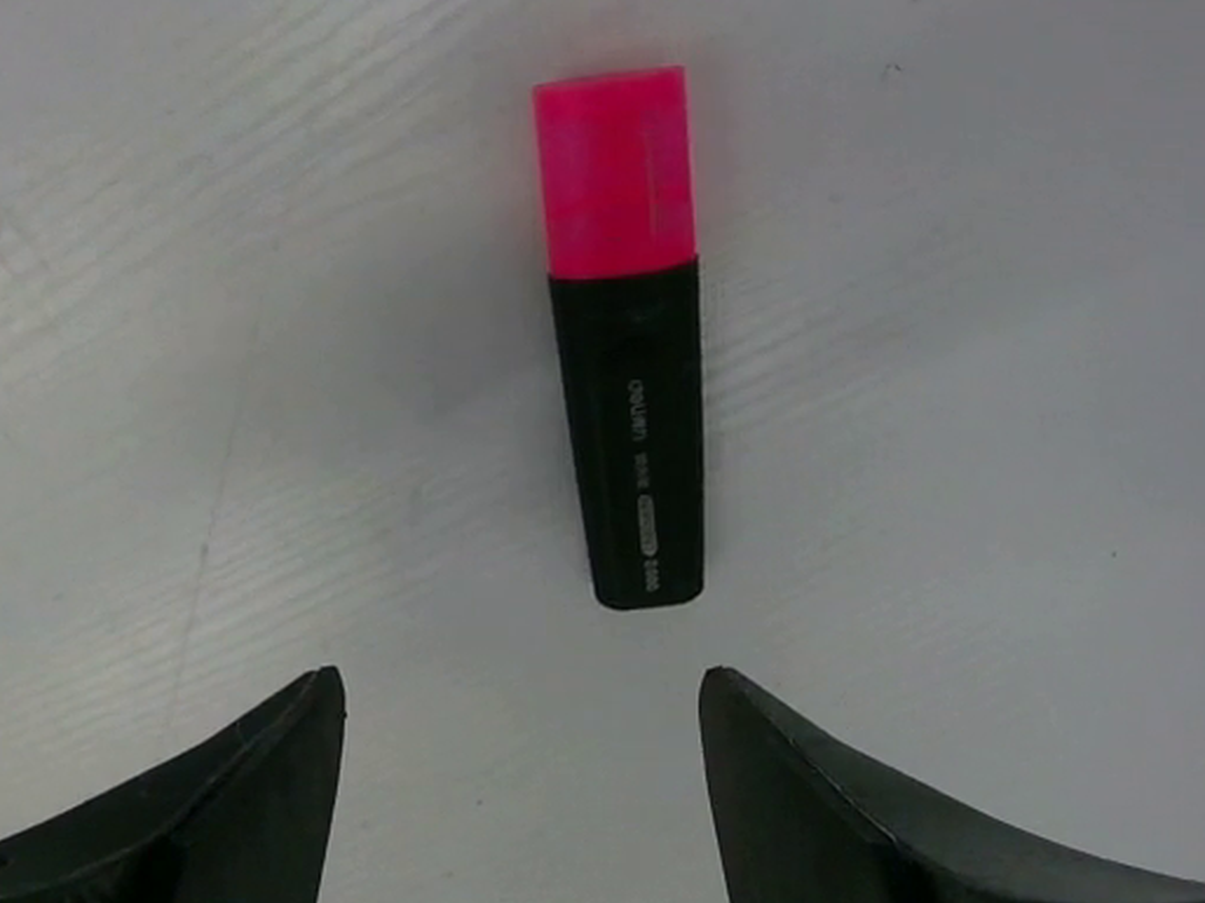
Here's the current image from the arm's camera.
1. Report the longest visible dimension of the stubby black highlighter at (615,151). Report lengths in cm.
about 10.4 cm
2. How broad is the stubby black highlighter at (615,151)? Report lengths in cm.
about 2.6 cm
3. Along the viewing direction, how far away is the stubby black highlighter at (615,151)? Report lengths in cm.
about 15.6 cm
